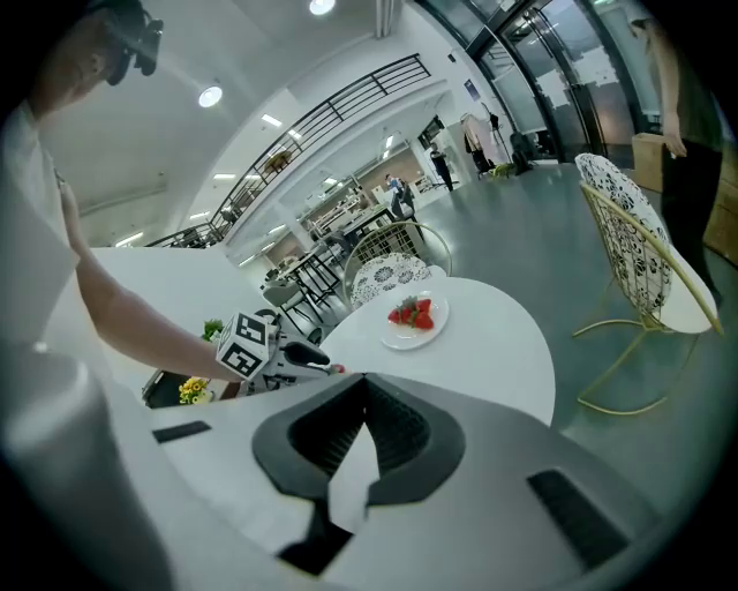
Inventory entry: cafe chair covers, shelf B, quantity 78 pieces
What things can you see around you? I can see a round table with a plate of strawberries, metal-framed chairs, some people, flowers, glass doors and a railed upper level.
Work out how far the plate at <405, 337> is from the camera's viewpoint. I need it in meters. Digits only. 0.32
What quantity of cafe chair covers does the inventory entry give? 78 pieces
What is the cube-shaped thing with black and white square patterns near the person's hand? It is a cube covered in visual markers, attached to a hand-held device.
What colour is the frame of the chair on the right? The frame of that chair is gold.
